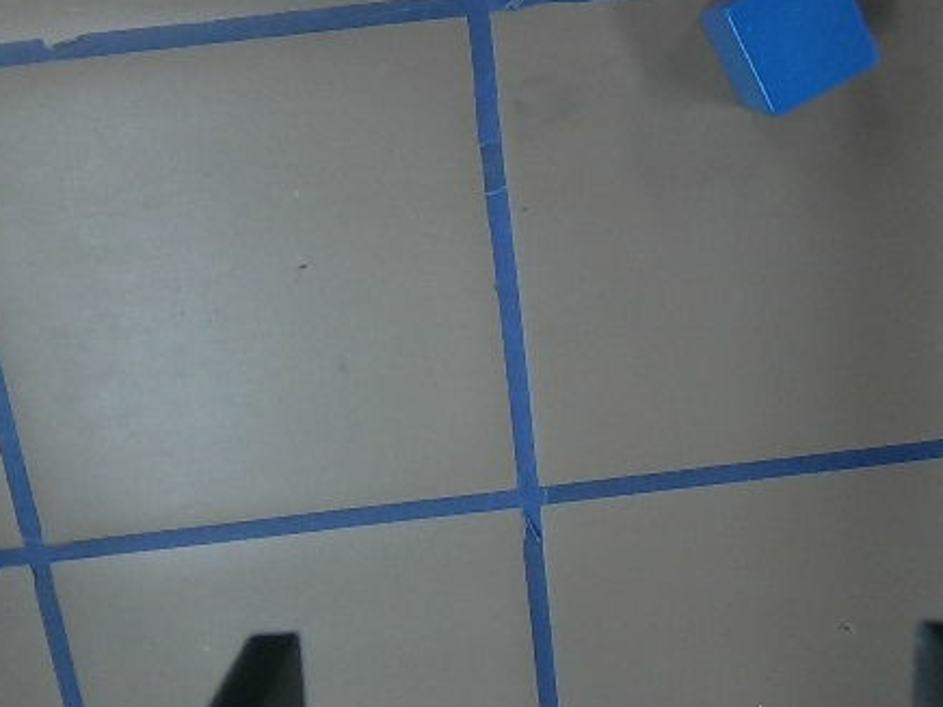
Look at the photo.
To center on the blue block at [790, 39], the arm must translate right.
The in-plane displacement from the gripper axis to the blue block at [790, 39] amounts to 9 cm right and 13 cm up.
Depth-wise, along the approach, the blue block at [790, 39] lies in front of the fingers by 26 cm.
